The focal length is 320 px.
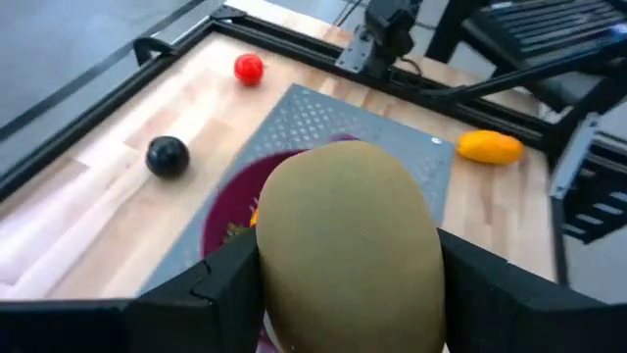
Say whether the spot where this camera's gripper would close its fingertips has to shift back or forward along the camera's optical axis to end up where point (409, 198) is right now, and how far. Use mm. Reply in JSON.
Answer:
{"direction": "back", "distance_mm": 23}

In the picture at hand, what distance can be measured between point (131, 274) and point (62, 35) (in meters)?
2.276

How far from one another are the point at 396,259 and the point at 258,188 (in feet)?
0.576

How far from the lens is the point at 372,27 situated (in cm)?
57.1

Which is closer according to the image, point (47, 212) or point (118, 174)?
point (47, 212)

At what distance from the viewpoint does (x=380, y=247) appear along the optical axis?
0.080 meters

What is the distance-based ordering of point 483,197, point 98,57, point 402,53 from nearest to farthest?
1. point 483,197
2. point 402,53
3. point 98,57

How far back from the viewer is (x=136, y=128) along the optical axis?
19.66 inches

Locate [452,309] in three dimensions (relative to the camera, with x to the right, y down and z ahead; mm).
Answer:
(35, 34, 82)

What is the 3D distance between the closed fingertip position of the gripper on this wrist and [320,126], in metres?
0.278

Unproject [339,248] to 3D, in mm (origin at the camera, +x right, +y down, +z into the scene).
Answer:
(6, 17, 81)

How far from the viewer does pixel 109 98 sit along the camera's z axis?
50.7cm

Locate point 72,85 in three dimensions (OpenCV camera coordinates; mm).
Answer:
(-1321, -509, 1696)

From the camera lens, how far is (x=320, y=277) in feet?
0.261

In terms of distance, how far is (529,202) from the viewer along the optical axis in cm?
53.2

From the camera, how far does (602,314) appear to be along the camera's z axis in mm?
44

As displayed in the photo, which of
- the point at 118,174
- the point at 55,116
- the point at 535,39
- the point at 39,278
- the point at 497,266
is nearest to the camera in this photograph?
the point at 497,266

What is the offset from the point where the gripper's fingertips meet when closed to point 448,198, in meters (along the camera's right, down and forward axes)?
(0.203, 0.011, 0.402)

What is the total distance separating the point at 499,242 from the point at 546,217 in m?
0.116

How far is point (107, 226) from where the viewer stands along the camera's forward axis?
40.1 centimetres

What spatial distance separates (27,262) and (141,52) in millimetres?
405

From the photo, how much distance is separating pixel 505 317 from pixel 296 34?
2.370ft

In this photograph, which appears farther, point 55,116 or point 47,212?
point 55,116

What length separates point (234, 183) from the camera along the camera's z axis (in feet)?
0.737

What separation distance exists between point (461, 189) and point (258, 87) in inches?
16.09

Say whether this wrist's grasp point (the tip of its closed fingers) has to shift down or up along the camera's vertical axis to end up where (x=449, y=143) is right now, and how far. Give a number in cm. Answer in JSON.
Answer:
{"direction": "up", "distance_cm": 6.4}
